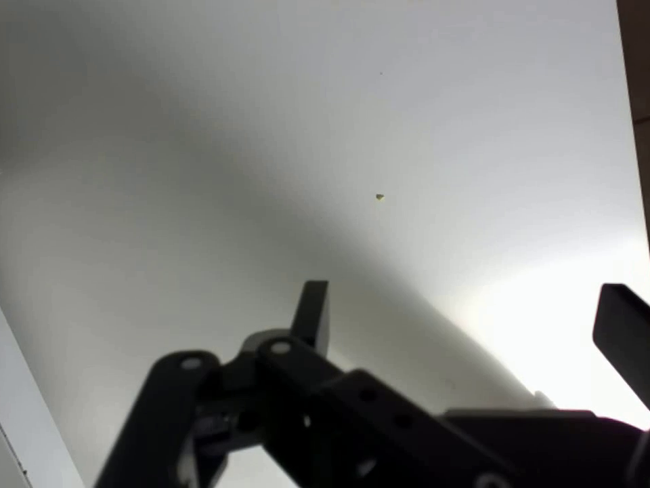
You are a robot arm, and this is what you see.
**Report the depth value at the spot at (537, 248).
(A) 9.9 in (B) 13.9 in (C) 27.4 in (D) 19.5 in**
(B) 13.9 in

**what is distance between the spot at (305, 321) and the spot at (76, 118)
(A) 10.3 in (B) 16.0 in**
(A) 10.3 in

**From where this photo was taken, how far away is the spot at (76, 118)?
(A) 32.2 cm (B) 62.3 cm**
(A) 32.2 cm

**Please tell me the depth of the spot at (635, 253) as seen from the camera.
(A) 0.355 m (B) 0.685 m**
(A) 0.355 m

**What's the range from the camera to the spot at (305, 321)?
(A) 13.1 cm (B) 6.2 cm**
(A) 13.1 cm

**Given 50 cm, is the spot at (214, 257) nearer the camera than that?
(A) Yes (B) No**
(A) Yes

